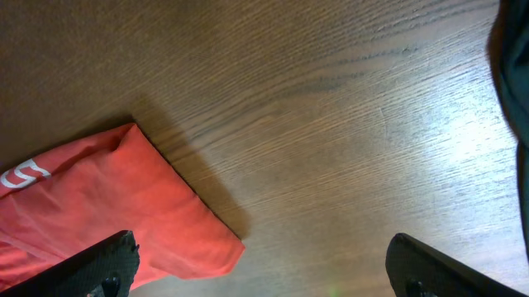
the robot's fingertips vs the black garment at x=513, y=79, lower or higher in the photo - lower
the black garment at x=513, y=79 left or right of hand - right
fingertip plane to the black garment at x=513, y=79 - 0.101 m
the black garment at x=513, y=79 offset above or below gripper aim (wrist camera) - up 0.040 m
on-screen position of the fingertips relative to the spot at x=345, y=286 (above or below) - above
